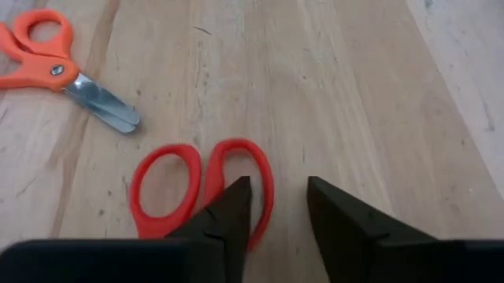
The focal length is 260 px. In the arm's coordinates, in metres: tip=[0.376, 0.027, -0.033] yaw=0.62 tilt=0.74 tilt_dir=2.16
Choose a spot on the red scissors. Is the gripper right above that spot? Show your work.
Red scissors: pixel (154, 227)
Going straight down, the gripper lands at: (278, 185)
Error right in the image ≈ -0.046 m
Error up in the image ≈ -0.018 m
Image right, in the arm's axes = (cos(yaw), sin(yaw)) = (cos(0.62), sin(0.62)) = (0.814, 0.581)
Image up, in the arm's axes = (-sin(yaw), cos(yaw)) = (-0.581, 0.814)
Move = error right · image right + error up · image up = -0.046 · (0.814, 0.581) + (-0.018) · (-0.581, 0.814) = (-0.027, -0.041) m
New position = tip + move = (0.376, 0.027) + (-0.027, -0.041) = (0.349, -0.014) m
Length of the move = √((-0.027)² + (-0.041)²) = 0.049 m
Lined up (within 0.02 m)? 0.049 ≥ 0.02, so no
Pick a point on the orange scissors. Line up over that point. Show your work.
Orange scissors: pixel (48, 70)
Going straight down, the gripper lands at: (278, 185)
Error right in the image ≈ -0.107 m
Error up in the image ≈ 0.053 m
Image right, in the arm's axes = (cos(yaw), sin(yaw)) = (cos(0.62), sin(0.62)) = (0.814, 0.581)
Image up, in the arm's axes = (-sin(yaw), cos(yaw)) = (-0.581, 0.814)
Move = error right · image right + error up · image up = -0.107 · (0.814, 0.581) + 0.053 · (-0.581, 0.814) = (-0.118, -0.019) m
New position = tip + move = (0.376, 0.027) + (-0.118, -0.019) = (0.258, 0.008) m
Length of the move = √((-0.118)² + (-0.019)²) = 0.120 m
Lined up already (within 0.02 m)? 0.120 ≥ 0.02, so no
